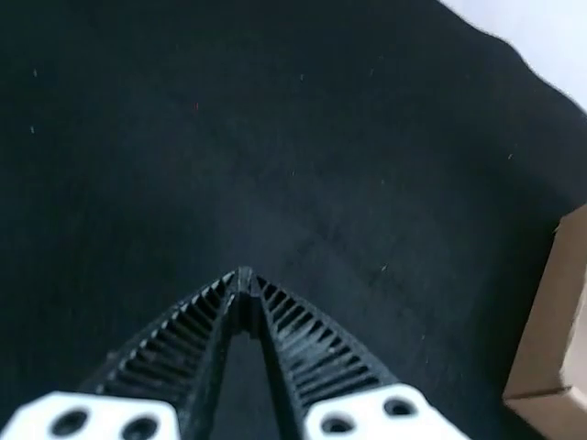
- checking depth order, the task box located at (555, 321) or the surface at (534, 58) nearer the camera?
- The task box located at (555, 321) sits closer.
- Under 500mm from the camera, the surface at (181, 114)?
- Yes
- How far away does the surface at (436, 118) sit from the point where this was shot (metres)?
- Maybe 0.294m.
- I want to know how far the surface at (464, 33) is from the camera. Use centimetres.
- It's roughly 36.4cm from the lens.
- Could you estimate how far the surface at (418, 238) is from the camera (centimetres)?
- 23.4cm, roughly.
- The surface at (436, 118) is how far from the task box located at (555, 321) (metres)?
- Close to 0.155m.
